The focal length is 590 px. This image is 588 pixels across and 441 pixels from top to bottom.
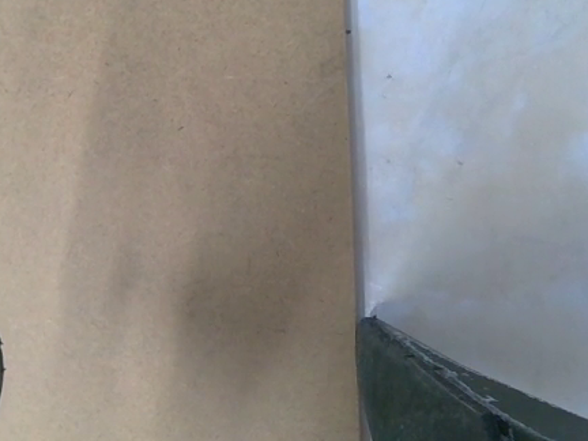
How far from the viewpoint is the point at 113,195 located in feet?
0.584

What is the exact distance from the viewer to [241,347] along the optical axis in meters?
0.166

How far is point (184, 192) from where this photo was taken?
0.169 metres

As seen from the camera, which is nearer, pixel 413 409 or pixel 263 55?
pixel 413 409

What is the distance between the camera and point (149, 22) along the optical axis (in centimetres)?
16.9

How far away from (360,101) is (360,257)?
1.52 inches

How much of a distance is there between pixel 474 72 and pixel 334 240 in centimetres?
5.0

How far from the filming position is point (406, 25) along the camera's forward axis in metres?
0.145

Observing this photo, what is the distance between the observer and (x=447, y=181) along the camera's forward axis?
0.145 meters

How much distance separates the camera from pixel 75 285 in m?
0.186

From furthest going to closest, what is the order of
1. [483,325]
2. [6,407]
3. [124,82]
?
[6,407], [124,82], [483,325]

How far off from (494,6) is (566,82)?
23mm

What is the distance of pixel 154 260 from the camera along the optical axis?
0.174m

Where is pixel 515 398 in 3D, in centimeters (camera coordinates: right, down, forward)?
(3.5, 2.9, 10.1)

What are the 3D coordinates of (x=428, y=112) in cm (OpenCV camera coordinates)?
(3.0, -2.5, 14.5)

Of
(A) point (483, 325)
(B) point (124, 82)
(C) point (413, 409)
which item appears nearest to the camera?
(C) point (413, 409)

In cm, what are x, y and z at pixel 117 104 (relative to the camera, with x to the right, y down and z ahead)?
(-5.4, -3.5, 17.5)

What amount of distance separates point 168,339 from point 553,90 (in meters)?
0.118

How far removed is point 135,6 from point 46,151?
0.182ft

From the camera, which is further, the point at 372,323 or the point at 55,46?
the point at 55,46

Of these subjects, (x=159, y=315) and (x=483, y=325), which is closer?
(x=483, y=325)

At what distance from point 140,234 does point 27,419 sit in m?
0.088

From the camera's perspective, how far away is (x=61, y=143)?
183mm
